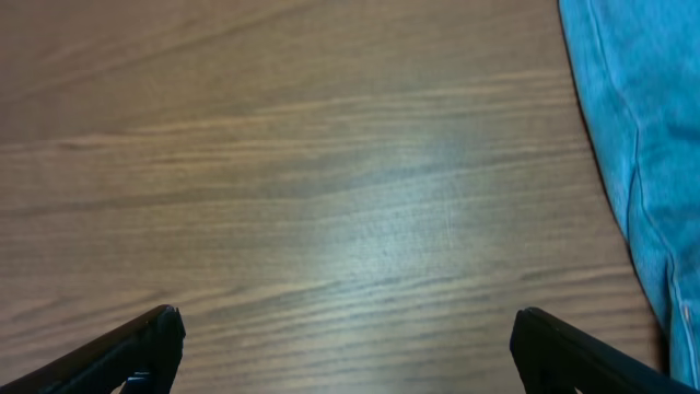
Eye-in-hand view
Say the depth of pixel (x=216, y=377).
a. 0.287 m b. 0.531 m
a
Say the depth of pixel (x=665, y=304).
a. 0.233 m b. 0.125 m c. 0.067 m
a
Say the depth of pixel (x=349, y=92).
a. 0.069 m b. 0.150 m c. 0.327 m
c
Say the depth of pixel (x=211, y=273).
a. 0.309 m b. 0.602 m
a
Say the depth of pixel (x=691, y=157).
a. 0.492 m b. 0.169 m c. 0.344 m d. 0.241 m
d
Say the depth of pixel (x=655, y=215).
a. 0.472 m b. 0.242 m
b
